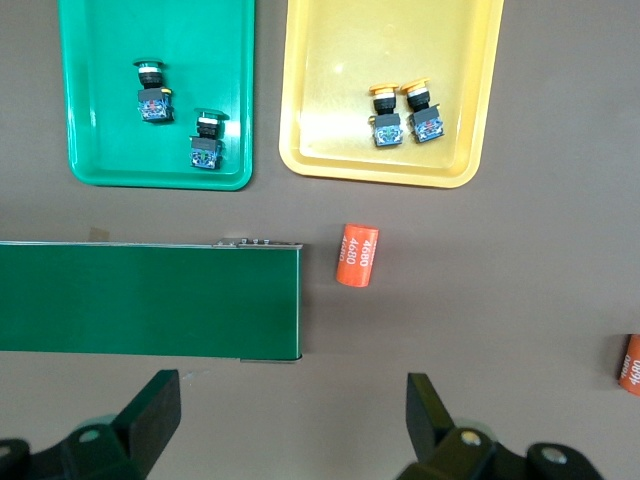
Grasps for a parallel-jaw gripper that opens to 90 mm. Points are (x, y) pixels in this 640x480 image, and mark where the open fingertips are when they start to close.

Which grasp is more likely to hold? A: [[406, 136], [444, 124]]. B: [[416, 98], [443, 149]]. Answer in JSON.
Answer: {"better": "A", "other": "blocked"}

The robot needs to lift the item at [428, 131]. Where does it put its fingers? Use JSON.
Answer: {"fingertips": [[405, 133], [444, 119]]}

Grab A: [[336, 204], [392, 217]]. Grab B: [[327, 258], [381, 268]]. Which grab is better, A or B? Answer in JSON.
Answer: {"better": "B", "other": "misses"}

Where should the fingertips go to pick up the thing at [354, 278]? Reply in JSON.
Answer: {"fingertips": [[333, 250], [378, 257]]}

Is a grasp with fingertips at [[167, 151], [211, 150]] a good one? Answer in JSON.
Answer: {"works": false, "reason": "finger_hits_object"}

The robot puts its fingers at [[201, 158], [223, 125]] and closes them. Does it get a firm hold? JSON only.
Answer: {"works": false, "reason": "too_narrow"}

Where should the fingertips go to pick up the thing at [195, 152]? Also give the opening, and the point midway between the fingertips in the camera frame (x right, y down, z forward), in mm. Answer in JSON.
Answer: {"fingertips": [[196, 169], [229, 114]], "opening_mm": 90, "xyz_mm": [-152, -137, 532]}

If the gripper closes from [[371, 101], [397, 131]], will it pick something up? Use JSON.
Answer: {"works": false, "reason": "finger_hits_object"}

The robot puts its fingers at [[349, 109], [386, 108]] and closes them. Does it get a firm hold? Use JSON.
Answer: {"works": false, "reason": "finger_hits_object"}

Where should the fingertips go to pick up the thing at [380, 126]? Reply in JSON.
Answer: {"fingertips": [[364, 117], [404, 114]]}

